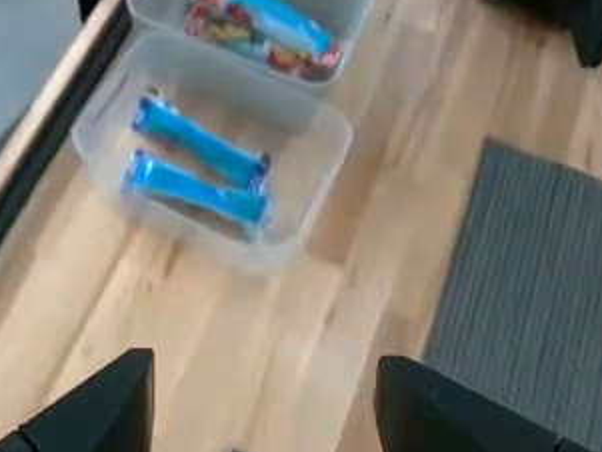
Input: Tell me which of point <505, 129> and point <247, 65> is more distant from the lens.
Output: For point <505, 129> versus point <247, 65>, the deeper object is point <505, 129>.
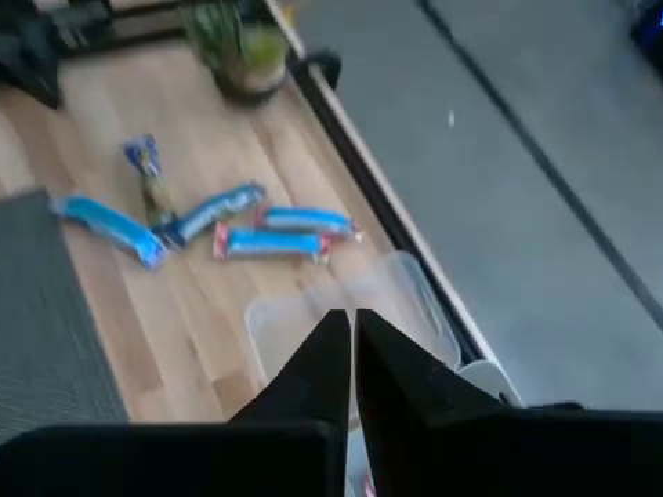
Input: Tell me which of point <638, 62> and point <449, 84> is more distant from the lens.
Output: For point <638, 62> versus point <449, 84>, the deeper object is point <638, 62>.
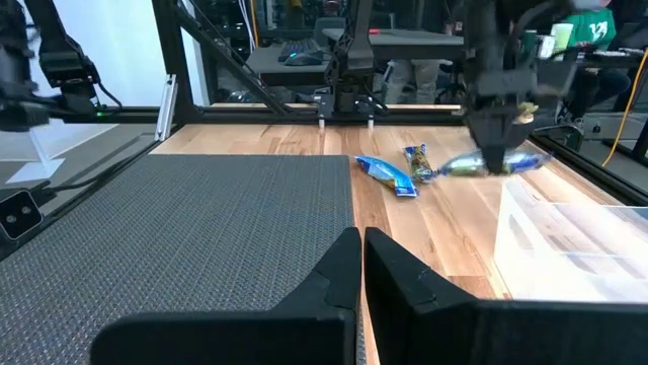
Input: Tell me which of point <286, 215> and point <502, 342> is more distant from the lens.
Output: For point <286, 215> versus point <502, 342>, the deeper object is point <286, 215>.
